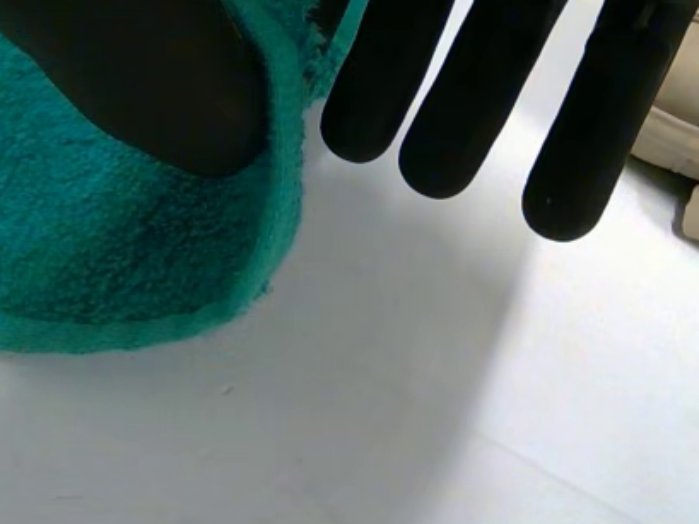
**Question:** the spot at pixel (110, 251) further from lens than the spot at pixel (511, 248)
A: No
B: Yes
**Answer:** A

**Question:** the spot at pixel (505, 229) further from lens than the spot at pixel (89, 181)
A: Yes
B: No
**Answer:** A

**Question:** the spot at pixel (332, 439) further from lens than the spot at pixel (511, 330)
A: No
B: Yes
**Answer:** A

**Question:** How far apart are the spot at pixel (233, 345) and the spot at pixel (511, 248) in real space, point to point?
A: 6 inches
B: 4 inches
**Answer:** B

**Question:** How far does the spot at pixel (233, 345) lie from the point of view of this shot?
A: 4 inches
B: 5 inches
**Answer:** B

